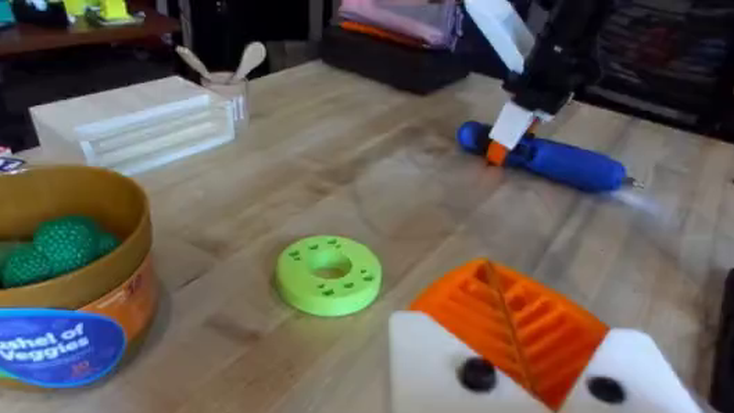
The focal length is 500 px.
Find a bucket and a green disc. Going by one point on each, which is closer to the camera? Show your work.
Bucket: pixel (43, 334), depth ≈ 28.0 cm
Green disc: pixel (328, 265), depth ≈ 43.5 cm
Depths: 28.0 < 43.5
Answer: bucket
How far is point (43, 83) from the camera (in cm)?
230.8
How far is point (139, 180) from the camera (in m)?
0.544
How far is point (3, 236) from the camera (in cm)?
35.5
